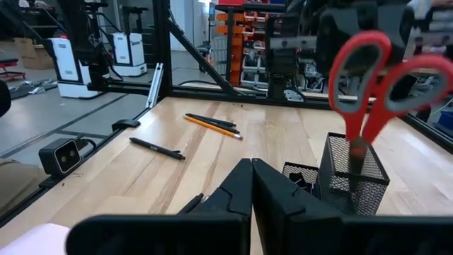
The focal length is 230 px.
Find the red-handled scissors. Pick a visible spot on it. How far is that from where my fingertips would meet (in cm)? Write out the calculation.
Where the fingertips would meet: at (249, 166), depth ≈ 10.9 cm
Red-handled scissors: at (387, 109), depth ≈ 17.0 cm
Forward = object depth − fingertip depth = 17.0 − 10.9 = 6.1 cm
Right of the fingertips ≈ 11.1 cm
Down from the fingertips ≈ -3.3 cm
Distance = √(forward² + right² + down²) = √(6.1² + 11.1² + (-3.3)²) = 13.1 cm
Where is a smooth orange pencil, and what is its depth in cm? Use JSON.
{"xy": [207, 125], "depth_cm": 55.4}
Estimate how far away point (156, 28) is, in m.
0.661
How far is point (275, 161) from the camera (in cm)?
43.2
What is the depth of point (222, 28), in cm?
250.1
